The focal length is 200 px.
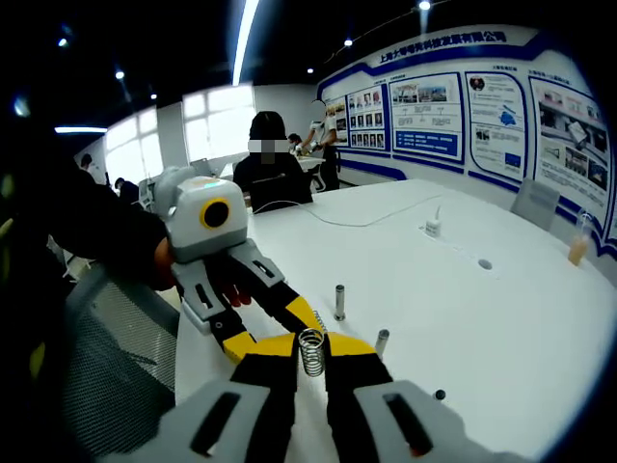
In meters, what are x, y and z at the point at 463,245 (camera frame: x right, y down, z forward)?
(0.372, 0.019, 0.401)

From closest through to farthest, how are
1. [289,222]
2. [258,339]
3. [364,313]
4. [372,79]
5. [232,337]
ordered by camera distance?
[232,337], [258,339], [364,313], [289,222], [372,79]

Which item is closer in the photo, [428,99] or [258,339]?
[258,339]

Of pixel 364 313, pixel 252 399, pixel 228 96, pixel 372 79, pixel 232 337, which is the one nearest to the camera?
pixel 252 399

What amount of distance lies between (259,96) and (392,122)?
3.13 metres

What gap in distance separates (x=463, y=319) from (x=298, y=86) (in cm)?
536.8

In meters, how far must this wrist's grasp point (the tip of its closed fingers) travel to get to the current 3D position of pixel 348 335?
0.14

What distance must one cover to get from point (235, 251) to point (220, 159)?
464.8 cm

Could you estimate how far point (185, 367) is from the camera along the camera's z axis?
0.19 metres

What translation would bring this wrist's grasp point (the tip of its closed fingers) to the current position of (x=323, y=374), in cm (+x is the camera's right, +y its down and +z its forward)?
(0.9, 9.5, 6.8)

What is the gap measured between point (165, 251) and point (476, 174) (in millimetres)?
2425

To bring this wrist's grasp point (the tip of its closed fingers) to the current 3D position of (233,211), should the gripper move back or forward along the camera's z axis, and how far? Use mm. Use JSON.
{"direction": "forward", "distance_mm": 42}

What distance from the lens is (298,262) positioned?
1.342 ft

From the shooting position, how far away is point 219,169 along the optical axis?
407.4 cm

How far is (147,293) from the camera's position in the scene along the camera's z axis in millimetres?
240

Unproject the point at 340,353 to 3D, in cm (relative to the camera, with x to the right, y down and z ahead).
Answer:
(1.3, 5.2, 8.0)

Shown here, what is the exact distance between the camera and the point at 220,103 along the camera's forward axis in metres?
3.44

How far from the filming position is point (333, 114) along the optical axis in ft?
12.64

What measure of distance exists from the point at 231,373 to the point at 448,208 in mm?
789

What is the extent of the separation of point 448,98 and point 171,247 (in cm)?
260.2

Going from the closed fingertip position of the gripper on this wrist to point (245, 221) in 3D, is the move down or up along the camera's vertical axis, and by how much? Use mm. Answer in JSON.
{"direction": "up", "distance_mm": 77}

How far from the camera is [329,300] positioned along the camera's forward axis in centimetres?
30.9

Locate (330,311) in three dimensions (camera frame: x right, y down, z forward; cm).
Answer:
(2.7, 10.9, 28.8)

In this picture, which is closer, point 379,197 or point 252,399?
point 252,399

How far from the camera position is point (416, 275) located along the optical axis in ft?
1.10

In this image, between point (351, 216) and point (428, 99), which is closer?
point (351, 216)

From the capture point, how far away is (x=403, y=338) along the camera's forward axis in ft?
0.74
